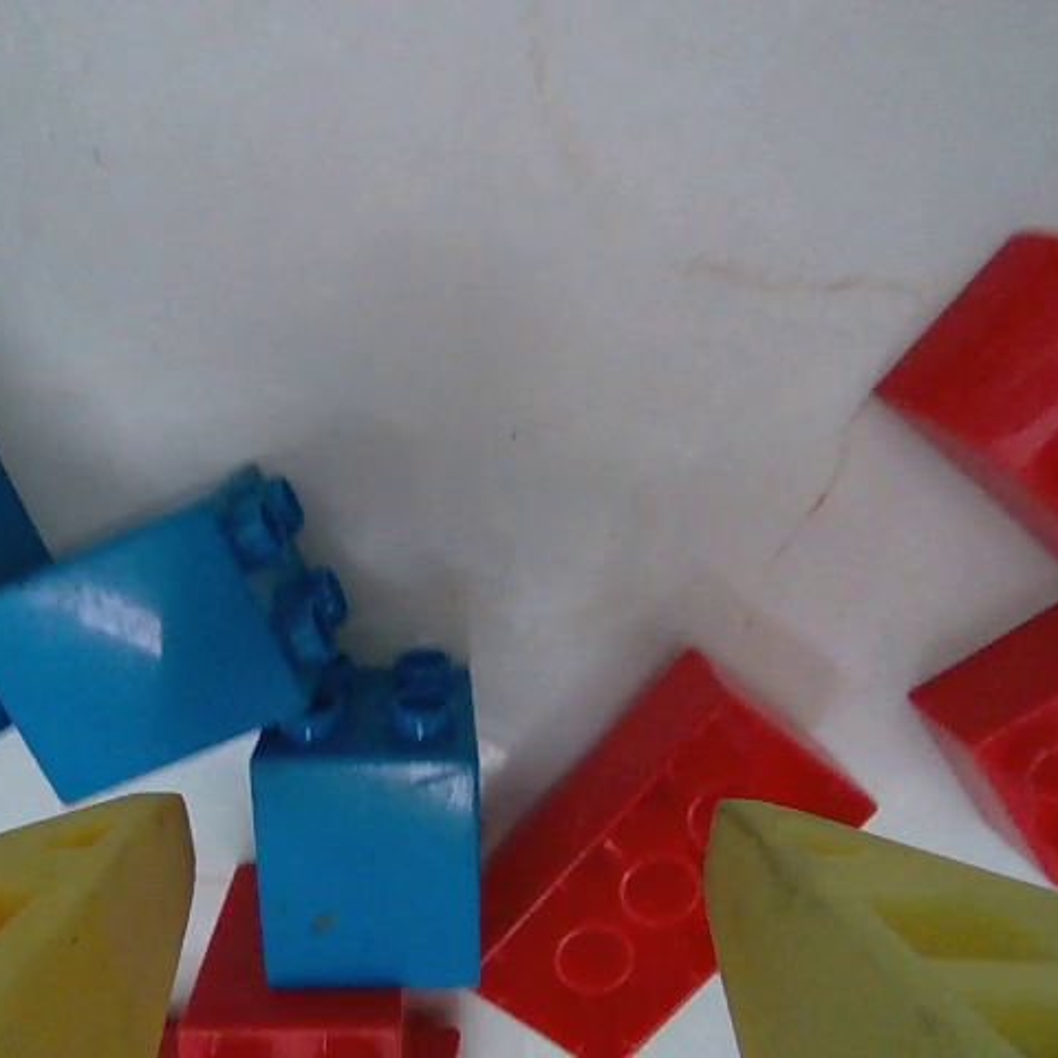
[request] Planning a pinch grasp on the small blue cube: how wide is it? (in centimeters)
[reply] 3.1 cm
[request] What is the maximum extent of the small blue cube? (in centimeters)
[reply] 4.8 cm
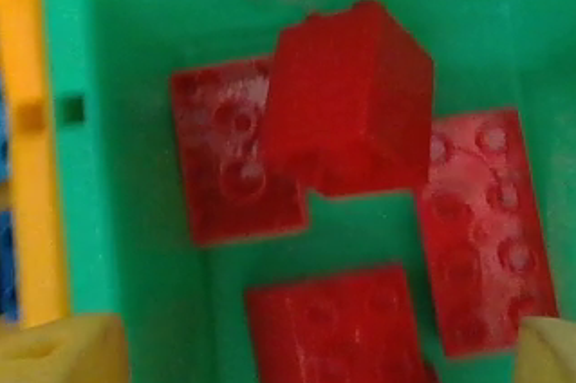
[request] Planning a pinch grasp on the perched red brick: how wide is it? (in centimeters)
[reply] 4.3 cm
